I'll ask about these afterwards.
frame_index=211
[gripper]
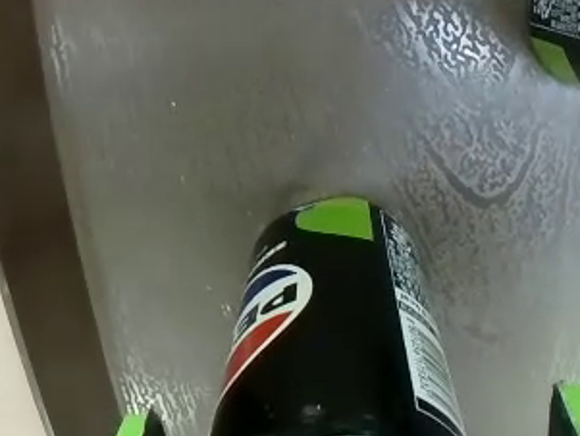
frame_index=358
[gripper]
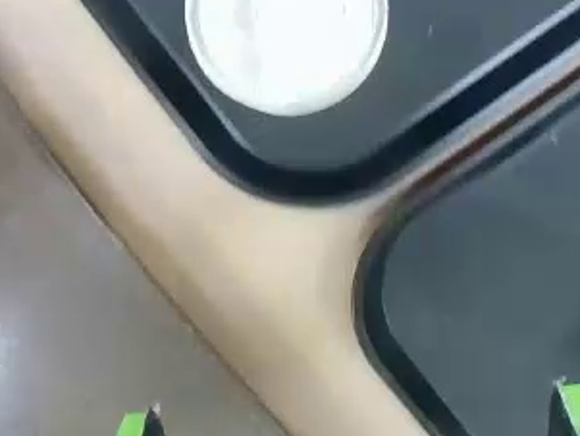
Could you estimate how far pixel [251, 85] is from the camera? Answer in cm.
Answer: Roughly 28.9 cm from the viewpoint.
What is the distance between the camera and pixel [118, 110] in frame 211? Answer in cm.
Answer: 20.8 cm or so.
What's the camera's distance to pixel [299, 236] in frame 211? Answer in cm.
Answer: 18.8 cm.
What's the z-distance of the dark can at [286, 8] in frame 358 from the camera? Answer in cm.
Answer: It's roughly 27.9 cm from the lens.
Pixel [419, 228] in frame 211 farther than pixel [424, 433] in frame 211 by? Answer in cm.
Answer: Just about 10.5 cm.
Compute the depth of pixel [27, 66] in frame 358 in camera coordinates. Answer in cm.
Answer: Looks like 29.5 cm.
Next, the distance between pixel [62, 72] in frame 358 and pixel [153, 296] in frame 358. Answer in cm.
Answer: 11.0 cm
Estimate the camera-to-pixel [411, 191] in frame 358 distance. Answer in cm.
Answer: It's 29.9 cm away.
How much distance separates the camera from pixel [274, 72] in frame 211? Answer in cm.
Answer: Somewhere near 20.2 cm.
